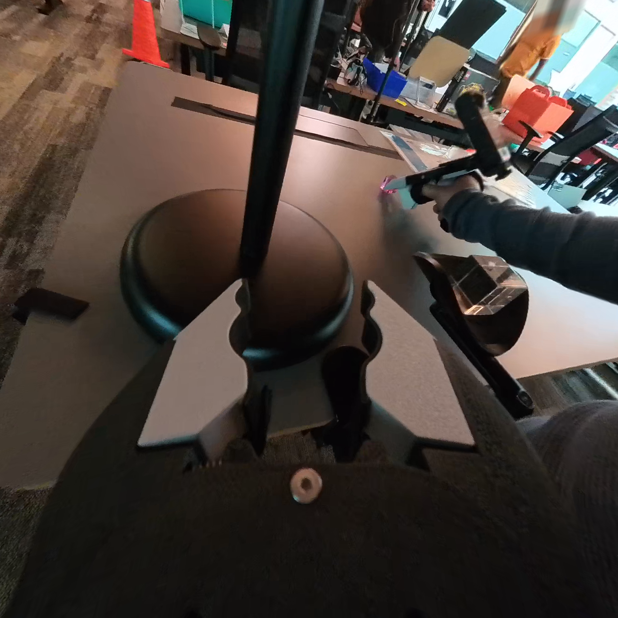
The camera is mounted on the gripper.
please estimate depth for the orange cone located at (144, 33)
Answer in cm. Round it. Number only.

238

The black pole located at (267, 167) further away than point (401, 19)?

No

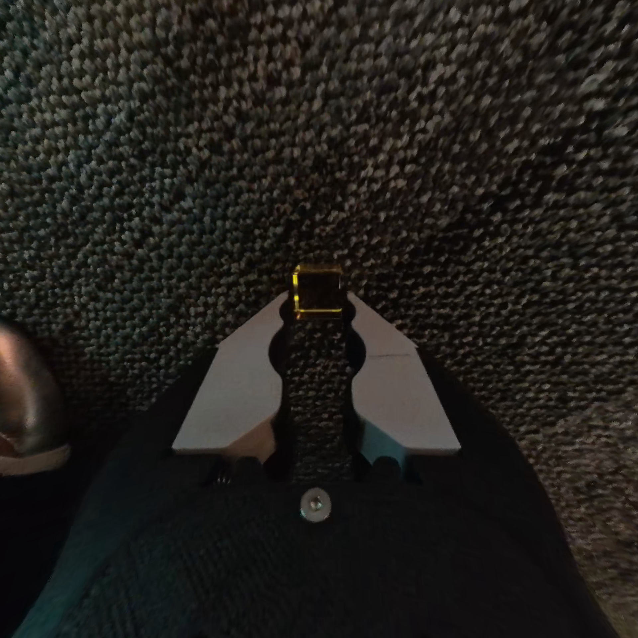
please estimate depth for the shoe located at (24, 390)
Answer in cm. Round it. Number only.

18

